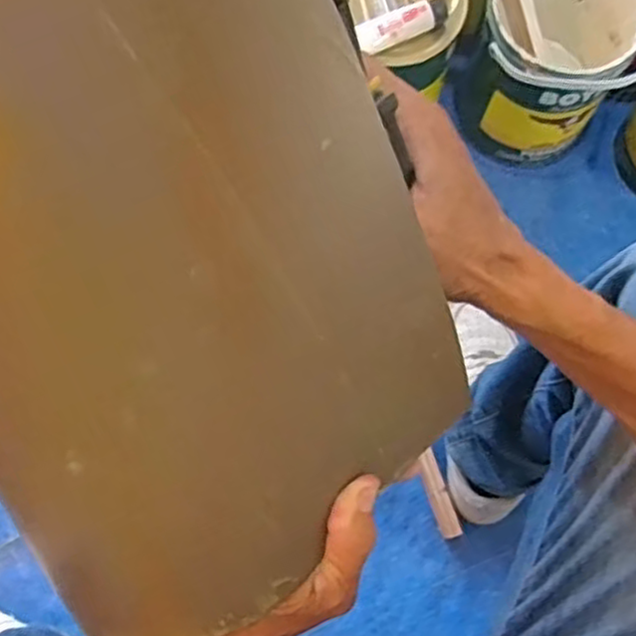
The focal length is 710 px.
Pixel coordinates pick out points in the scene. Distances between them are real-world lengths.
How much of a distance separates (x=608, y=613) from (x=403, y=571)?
42.6 centimetres

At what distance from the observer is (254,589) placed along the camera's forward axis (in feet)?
1.04

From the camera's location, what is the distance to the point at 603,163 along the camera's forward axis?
98.5 cm

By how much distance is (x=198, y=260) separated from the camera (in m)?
0.26

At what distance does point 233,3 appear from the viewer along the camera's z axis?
234 mm

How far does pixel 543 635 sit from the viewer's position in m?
0.46

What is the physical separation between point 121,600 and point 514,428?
1.405 ft

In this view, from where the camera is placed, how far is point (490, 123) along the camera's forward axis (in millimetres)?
902

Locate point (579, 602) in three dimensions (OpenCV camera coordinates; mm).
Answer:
(169, 186, 447)

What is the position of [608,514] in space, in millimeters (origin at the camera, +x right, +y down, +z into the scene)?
(177, 122, 428)

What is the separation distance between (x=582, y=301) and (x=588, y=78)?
529 millimetres

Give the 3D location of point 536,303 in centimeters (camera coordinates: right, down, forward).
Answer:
(10.0, -0.5, 32.7)

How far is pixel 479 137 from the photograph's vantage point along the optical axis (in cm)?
97.7

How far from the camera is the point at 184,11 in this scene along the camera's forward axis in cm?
23.1

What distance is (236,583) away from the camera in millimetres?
315
